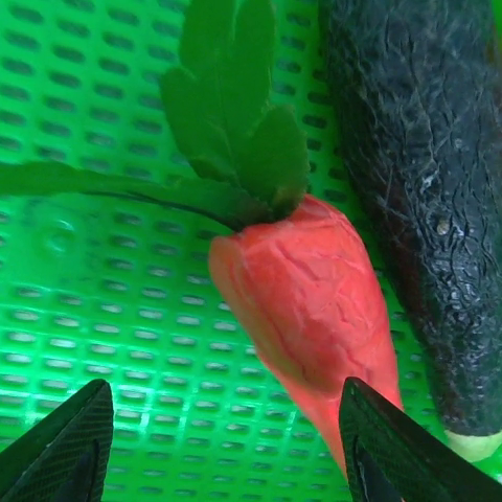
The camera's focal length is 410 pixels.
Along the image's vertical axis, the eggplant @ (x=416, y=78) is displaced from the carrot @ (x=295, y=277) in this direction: up.
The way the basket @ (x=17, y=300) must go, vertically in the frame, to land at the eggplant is up.
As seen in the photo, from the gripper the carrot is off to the right.
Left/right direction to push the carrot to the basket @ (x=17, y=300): left.
